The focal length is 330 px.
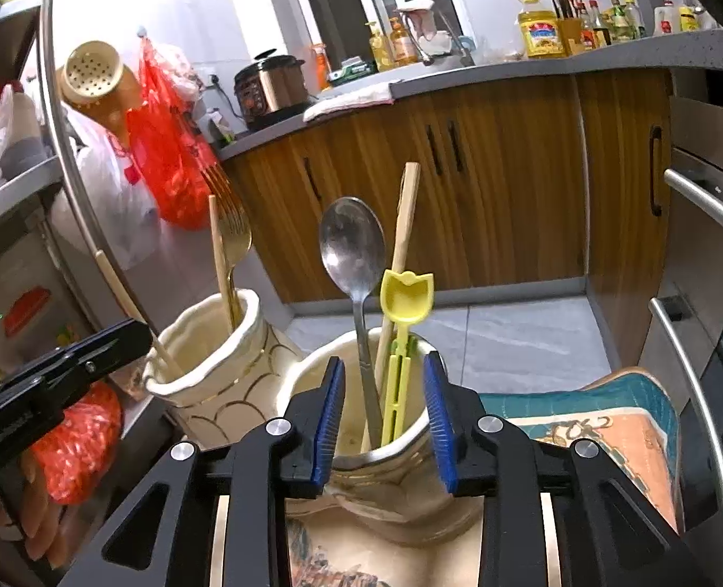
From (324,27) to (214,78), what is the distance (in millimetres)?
673

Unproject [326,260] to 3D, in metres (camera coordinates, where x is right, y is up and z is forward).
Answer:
(-0.018, 0.017, 0.167)

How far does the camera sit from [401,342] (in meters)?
0.151

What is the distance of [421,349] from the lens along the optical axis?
0.149 meters

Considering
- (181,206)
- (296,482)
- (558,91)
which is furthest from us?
(181,206)

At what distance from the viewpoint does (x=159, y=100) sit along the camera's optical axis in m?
0.702

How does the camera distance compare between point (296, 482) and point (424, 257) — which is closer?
point (296, 482)

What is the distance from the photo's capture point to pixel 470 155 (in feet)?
2.663

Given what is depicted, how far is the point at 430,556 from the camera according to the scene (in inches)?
5.94

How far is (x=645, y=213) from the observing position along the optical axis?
40.2 cm

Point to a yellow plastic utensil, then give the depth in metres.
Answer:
(405,300), 0.151 metres

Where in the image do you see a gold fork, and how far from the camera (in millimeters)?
[232,231], 177 millimeters

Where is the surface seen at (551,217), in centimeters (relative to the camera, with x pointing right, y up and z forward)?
(56.3, 22.7, 83.2)

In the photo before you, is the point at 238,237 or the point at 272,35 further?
the point at 272,35

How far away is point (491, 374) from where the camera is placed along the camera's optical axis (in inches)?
34.24

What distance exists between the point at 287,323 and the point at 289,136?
31.63 inches

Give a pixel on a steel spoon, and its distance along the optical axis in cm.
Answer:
(352, 248), 16.0 cm

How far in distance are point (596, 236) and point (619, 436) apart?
79.9 centimetres

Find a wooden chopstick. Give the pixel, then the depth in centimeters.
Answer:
[404, 215], 15.0 centimeters

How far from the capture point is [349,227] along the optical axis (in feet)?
0.527

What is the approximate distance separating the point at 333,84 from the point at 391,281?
1.524 meters

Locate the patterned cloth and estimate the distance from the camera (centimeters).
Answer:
(596, 411), 18.5 centimeters
